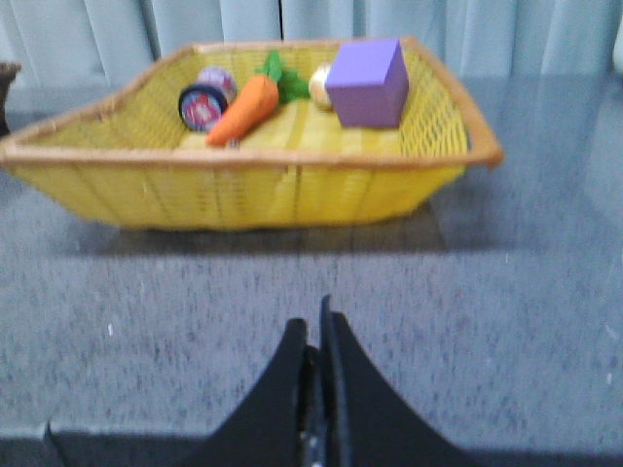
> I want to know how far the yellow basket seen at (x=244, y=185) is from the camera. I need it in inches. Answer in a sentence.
From the lens, the yellow basket seen at (x=244, y=185) is about 10.7 inches away.
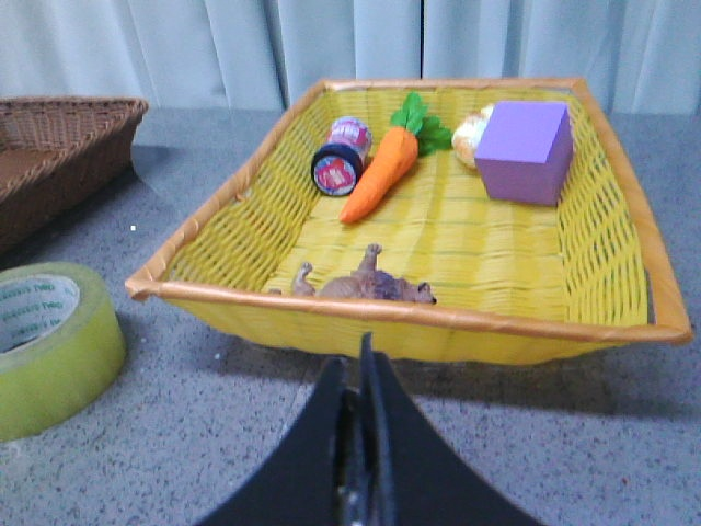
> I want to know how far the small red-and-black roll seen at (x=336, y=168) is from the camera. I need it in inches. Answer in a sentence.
From the lens, the small red-and-black roll seen at (x=336, y=168) is about 19.5 inches away.
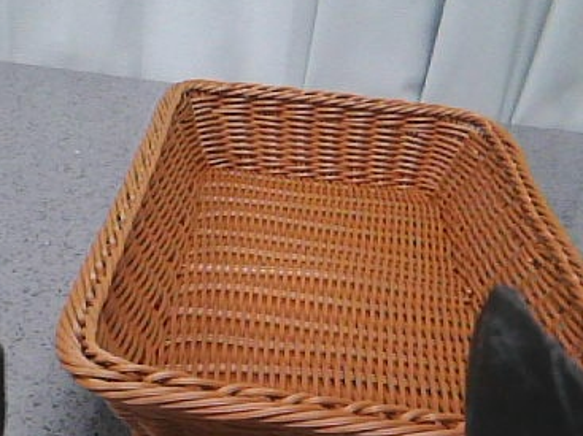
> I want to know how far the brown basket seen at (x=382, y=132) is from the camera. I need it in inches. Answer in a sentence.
From the lens, the brown basket seen at (x=382, y=132) is about 22.5 inches away.
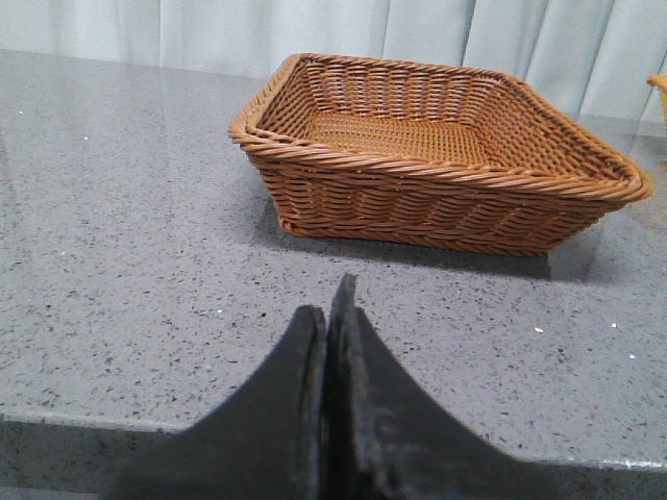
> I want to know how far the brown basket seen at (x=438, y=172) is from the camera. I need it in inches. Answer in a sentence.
From the lens, the brown basket seen at (x=438, y=172) is about 10.3 inches away.
